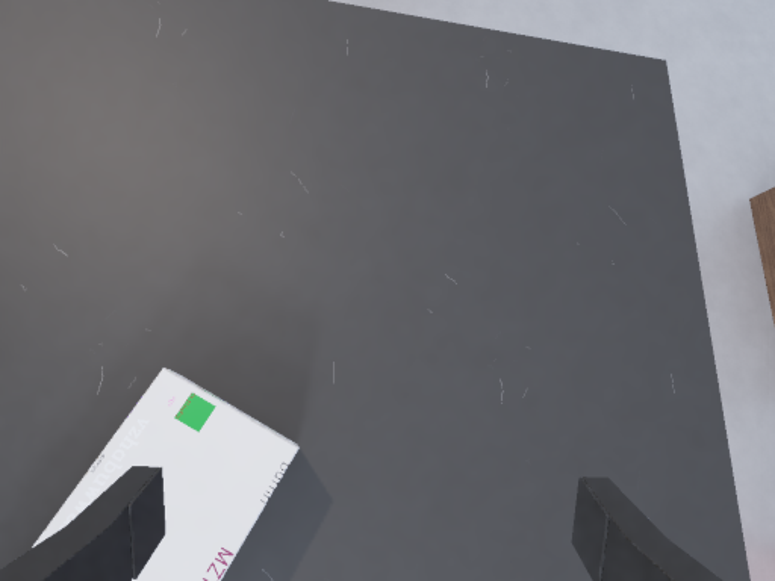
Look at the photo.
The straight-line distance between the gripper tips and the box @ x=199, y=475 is 153 millimetres.
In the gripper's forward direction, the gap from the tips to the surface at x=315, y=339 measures 191 millimetres.
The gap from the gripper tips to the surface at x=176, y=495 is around 158 millimetres.
